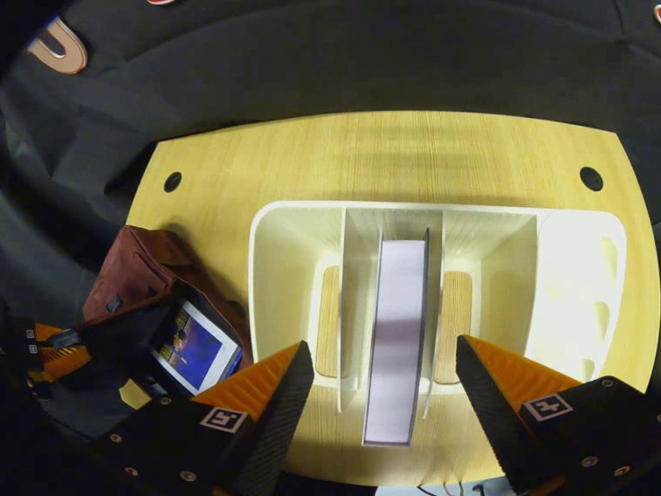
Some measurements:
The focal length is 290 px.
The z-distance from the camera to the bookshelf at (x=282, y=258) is 315 millimeters.
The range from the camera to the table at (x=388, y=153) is 427 millimeters.
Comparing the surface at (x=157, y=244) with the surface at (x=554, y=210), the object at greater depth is the surface at (x=157, y=244).
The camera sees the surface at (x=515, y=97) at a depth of 290 millimeters.
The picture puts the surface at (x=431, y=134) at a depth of 415 millimeters.
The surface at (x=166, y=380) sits 386 millimeters from the camera.
